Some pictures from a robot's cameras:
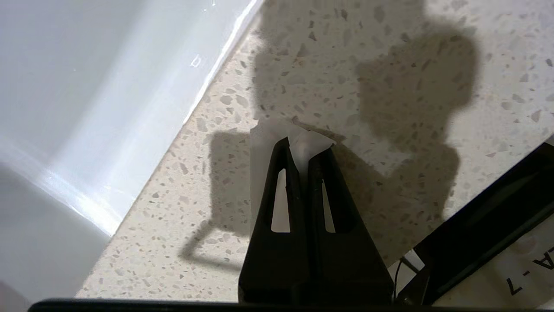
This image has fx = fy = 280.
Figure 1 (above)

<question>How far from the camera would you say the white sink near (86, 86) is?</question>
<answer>286 mm</answer>
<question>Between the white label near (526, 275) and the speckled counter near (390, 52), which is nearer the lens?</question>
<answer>the speckled counter</answer>
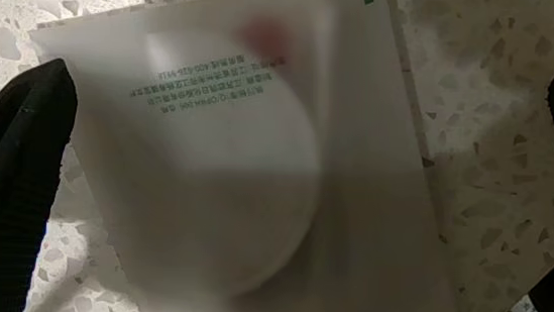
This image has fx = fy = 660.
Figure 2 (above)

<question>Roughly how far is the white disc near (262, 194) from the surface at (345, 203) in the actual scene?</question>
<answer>18 mm</answer>
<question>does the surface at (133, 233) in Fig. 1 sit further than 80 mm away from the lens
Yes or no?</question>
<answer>yes</answer>
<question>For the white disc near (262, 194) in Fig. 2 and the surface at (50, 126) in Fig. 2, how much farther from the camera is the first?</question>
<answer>29 mm</answer>
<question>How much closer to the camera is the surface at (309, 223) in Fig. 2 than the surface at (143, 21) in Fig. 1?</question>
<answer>117 mm</answer>
